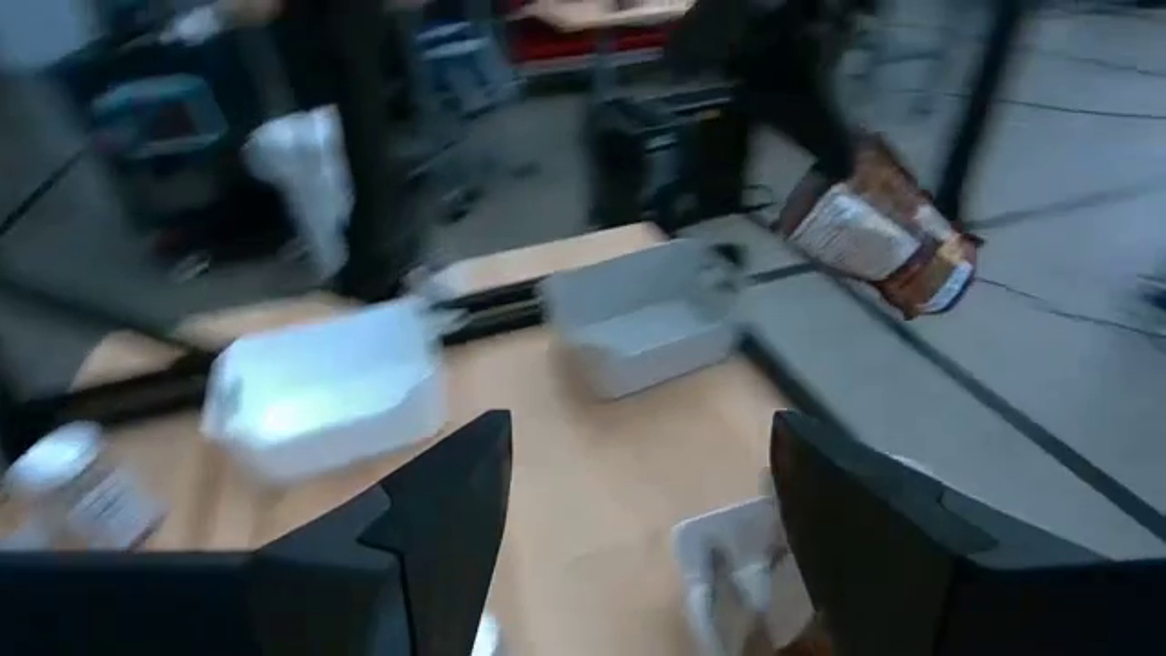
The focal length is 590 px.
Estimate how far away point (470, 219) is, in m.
2.782
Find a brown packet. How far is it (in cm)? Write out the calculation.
Position in the image: (864, 221)
Edges: (814, 169), (950, 305)
Span in the image = √((950 − 814)² + (305 − 169)²) = 192 px
Real span ≈ 11.6 cm
Distance from the camera = focal length × real span ÷ span in the image = 590 × 11.6 ÷ 192 = 35.6 cm
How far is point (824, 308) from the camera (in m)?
2.107
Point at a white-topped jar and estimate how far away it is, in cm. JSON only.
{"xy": [92, 507], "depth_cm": 45.1}
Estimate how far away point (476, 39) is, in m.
2.790
